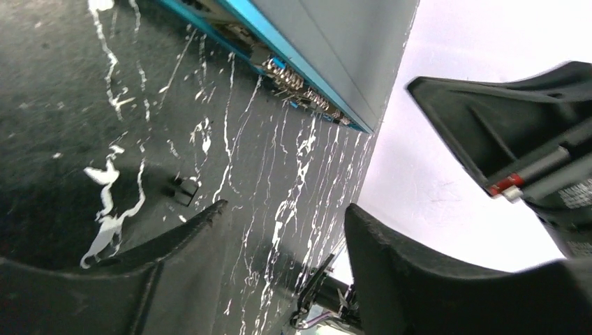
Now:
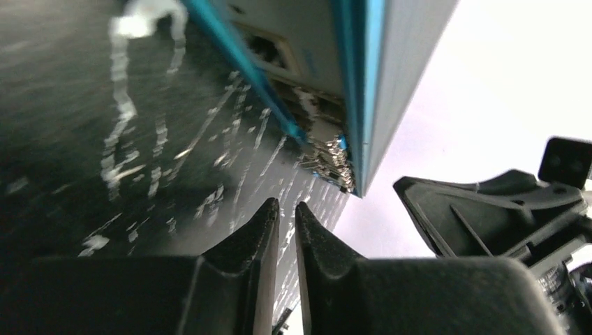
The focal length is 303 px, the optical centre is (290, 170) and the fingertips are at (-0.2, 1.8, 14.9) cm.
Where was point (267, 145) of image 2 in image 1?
[242, 84]
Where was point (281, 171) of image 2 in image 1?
[267, 108]
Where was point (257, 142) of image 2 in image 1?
[231, 82]
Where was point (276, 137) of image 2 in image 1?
[249, 77]
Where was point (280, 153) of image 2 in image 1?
[261, 92]
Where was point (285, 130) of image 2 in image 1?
[255, 70]
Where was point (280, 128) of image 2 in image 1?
[251, 68]
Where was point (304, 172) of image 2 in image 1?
[292, 108]
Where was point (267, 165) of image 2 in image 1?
[249, 102]
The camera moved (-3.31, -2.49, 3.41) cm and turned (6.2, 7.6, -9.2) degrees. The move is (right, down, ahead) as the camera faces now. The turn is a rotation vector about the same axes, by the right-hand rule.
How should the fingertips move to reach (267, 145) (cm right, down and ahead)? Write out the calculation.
In image 1: (242, 84)
Lens distortion: small
With the camera's turn undone = (242, 84) rotated by (-6.2, -7.6, 9.2) degrees = (214, 107)
Disparity in x = 214 - 267 = -53 px
Pixels from centre = 214 - 290 = -76 px
Depth = (focal length * move right - pixels from centre * move ahead) / disparity = (303 * (-3.31) - (-76) * 3.41) / (-53) = (-1002.93 - (-259.16)) / (-53) = -743.77 / (-53) = 14.0 cm
Right of the camera = (x - centre x) * depth / focal length = (267 - 290) * 14.0 / 303 = -1.1 cm
Down from the camera = (y - centre y) * depth / focal length = (145 - 170) * 14.0 / 303 = -1.2 cm
From the fingertips = (right, down, depth) - fingertips = (-1.1, -1.2, 14.0) - (-0.2, 1.8, 14.9) = (-0.9, -3.0, -0.9) cm
Between the fingers? no
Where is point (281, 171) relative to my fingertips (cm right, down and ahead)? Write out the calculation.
In image 1: (267, 108)
Lens distortion: small
With the camera's turn undone = (267, 108) rotated by (-6.2, -7.6, 9.2) degrees = (234, 135)
Disparity in x = 234 - 281 = -47 px
Pixels from centre = 234 - 290 = -56 px
Depth = (focal length * move right - pixels from centre * move ahead) / disparity = (303 * (-3.31) - (-56) * 3.41) / (-47) = (-1002.93 - (-190.96)) / (-47) = -811.97 / (-47) = 17.3 cm
Right of the camera = (x - centre x) * depth / focal length = (281 - 290) * 17.3 / 303 = -0.5 cm
Down from the camera = (y - centre y) * depth / focal length = (171 - 170) * 17.3 / 303 = 0.1 cm
From the fingertips = (right, down, depth) - fingertips = (-0.5, 0.1, 17.3) - (-0.2, 1.8, 14.9) = (-0.3, -1.7, 2.4) cm
Between the fingers? no
